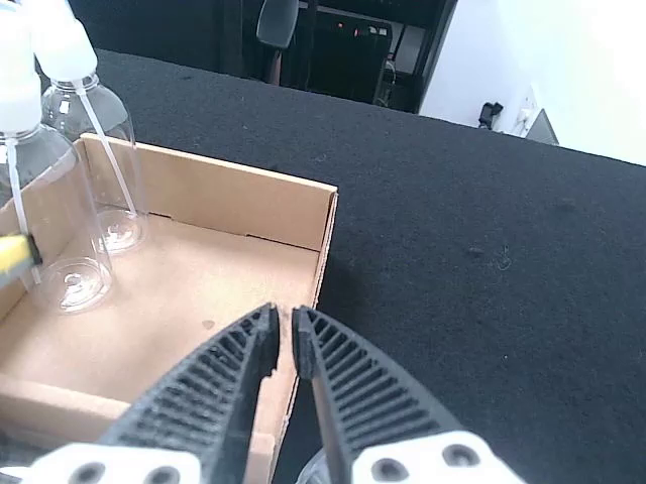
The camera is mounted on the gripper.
Which has the lower depth value, the box floor @ (193, 292) or the spot at pixel (426, 163)? Tell me briefly.
Closer: the box floor @ (193, 292)
Depth of the spot at pixel (439, 395) from the viewer? Tell me briefly.
Depth: 9.2 inches.
What's the range from the camera to the spot at pixel (215, 83)? Tell me briefly.
16.6 inches from the camera.
From where this photo was taken, how far away is the spot at pixel (257, 252)? Tell me briefly.
Depth: 11.1 inches.
Estimate the distance from the camera to the spot at pixel (396, 399). Tell me briefly.
The depth is 3.7 inches.
Camera-to-spot at pixel (119, 16) range? Tell me briefly.
Depth: 26.9 inches.
Can you tell how far the spot at pixel (114, 157) is from the camera? Tell me briefly.
Approximately 9.0 inches.
